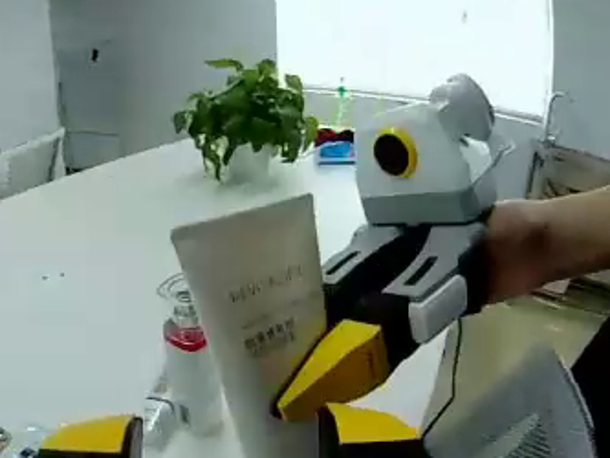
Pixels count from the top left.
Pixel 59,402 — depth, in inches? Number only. 13
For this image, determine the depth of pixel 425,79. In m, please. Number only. 2.19
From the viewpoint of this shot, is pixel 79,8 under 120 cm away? no
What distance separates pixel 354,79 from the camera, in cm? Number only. 237
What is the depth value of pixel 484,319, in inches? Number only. 72
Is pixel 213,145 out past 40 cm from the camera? yes
